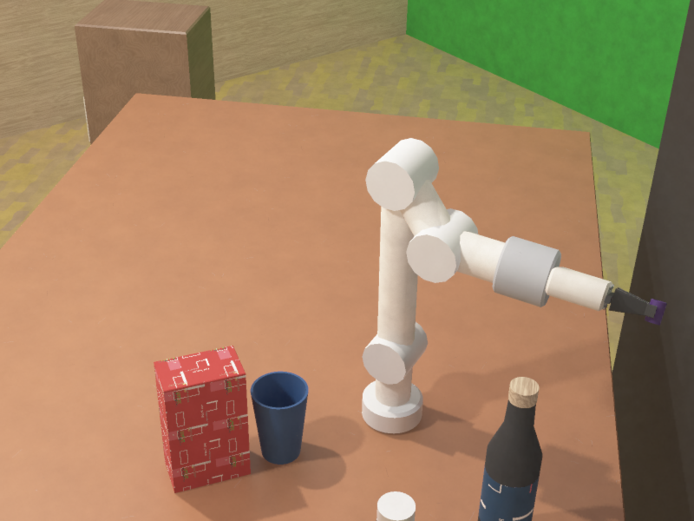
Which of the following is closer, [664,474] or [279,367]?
[279,367]

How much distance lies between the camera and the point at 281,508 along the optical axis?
3.879ft

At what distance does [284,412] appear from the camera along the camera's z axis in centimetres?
118.4

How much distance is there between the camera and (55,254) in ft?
5.385

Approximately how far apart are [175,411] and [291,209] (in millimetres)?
706

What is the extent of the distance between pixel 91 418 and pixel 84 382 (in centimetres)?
7.7

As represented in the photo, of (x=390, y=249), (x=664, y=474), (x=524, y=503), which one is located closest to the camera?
(x=524, y=503)

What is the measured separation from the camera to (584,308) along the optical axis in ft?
5.047

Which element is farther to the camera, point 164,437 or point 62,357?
point 62,357

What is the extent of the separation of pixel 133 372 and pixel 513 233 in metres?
0.710

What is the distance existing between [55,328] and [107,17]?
114.5 cm

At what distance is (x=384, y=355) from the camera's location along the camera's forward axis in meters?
1.232

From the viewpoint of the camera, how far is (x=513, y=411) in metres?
1.027

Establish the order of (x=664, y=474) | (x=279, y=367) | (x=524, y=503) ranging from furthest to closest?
1. (x=664, y=474)
2. (x=279, y=367)
3. (x=524, y=503)

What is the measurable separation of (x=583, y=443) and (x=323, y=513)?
35.9 centimetres

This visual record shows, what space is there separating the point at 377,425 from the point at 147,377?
0.336 metres

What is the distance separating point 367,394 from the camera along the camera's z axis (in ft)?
4.283

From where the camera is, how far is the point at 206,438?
3.841ft

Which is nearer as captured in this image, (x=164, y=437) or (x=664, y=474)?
(x=164, y=437)

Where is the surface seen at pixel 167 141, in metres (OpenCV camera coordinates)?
(-0.363, -0.242, 2.004)

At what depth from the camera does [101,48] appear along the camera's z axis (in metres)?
2.359

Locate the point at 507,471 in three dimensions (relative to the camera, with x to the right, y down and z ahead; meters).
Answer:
(0.170, 0.224, 1.051)

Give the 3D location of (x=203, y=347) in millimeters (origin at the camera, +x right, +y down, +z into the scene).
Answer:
(-209, 127, 1439)
